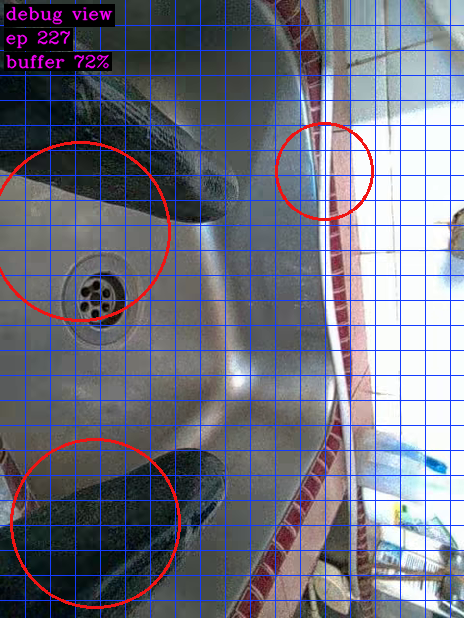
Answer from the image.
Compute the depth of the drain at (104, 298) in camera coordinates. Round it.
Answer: 35cm
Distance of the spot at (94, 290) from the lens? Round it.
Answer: 34cm
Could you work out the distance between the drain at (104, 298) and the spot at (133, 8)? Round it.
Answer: 21cm
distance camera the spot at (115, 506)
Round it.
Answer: 8cm
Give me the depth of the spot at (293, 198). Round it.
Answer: 36cm
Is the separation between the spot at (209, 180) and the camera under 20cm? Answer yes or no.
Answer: yes
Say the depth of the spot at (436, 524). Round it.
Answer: 44cm
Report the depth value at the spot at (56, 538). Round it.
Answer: 7cm
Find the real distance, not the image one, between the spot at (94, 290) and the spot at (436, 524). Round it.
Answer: 45cm
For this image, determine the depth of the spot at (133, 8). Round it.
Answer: 25cm
